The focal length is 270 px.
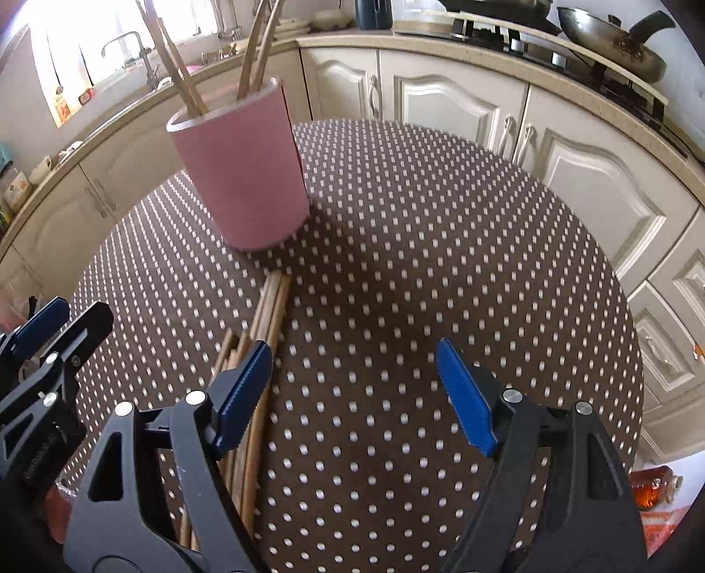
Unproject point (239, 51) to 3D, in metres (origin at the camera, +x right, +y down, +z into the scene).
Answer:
(-0.451, -0.861, 0.737)

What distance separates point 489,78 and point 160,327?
654 mm

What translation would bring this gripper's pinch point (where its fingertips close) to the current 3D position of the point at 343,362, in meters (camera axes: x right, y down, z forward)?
(-0.007, 0.015, 0.017)

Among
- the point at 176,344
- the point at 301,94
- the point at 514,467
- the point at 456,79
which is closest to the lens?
the point at 514,467

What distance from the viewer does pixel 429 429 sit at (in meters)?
0.12

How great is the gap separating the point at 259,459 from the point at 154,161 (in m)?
0.96

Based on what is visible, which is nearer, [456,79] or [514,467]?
[514,467]

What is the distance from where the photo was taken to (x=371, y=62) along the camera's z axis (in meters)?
0.60

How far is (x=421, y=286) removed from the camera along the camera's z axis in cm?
17.1

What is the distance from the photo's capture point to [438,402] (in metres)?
0.13

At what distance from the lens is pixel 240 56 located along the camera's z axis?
647 mm

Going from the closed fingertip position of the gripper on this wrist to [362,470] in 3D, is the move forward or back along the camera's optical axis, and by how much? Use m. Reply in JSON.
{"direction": "back", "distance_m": 0.020}

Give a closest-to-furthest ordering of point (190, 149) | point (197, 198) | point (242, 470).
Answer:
point (242, 470), point (190, 149), point (197, 198)

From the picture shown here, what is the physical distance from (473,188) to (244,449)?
0.27 metres

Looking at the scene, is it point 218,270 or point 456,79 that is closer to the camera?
point 218,270

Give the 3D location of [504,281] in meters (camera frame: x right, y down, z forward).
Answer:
(0.103, 0.008, 0.166)

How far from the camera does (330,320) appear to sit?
0.532 ft

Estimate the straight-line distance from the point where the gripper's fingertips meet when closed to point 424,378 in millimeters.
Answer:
44

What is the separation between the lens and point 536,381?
12.3 centimetres

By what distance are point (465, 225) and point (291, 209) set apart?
13.5 centimetres

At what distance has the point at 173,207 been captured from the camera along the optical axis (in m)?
0.26

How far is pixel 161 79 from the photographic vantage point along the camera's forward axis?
77.7 cm

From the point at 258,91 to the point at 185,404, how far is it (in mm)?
195

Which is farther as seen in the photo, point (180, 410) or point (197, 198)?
point (197, 198)

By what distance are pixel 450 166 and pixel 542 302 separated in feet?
0.53

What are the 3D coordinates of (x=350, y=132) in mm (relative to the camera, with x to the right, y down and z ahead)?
(-4, -171, 308)

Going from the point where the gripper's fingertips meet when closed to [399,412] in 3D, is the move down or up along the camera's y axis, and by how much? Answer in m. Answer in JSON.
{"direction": "down", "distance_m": 0.038}
